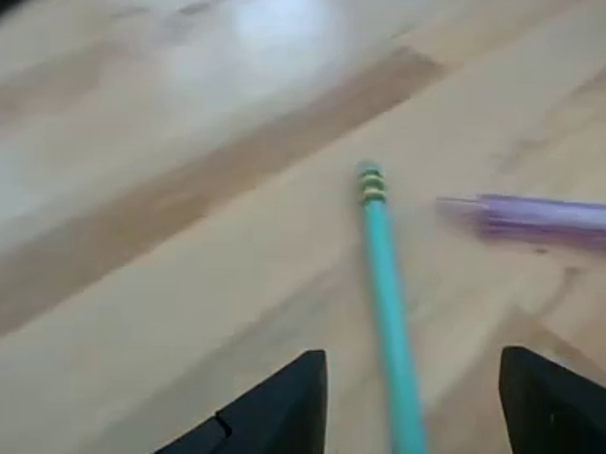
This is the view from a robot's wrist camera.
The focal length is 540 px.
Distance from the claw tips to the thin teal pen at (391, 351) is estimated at 3.3 cm.
